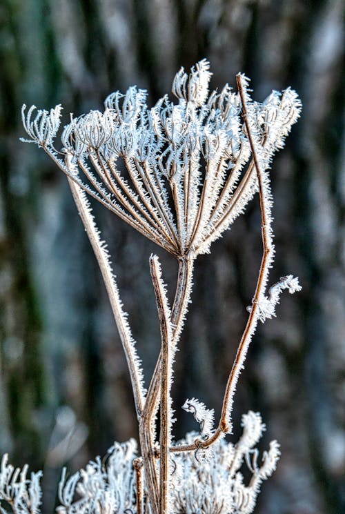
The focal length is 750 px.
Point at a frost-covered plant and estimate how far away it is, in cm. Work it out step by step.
Pixel: (184, 221)
Edge pixels: (174, 511), (177, 73)
Size in pixels = √((177 - 174)² + (511 - 73)²) = 438 px
Actual size ≈ 16.3 cm
Distance = focal length · actual size / size in pixels = 750 · 16.3 / 438 = 27.9 cm
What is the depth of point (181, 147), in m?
0.267
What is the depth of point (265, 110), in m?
0.271
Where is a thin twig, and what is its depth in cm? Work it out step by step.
Pixel: (256, 298)
Edge pixels: (206, 447), (239, 74)
Size in pixels = √((239 - 206)² + (447 - 74)²) = 374 px
Actual size ≈ 13.2 cm
Distance = focal length · actual size / size in pixels = 750 · 13.2 / 374 = 26.5 cm
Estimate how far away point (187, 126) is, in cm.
26.6
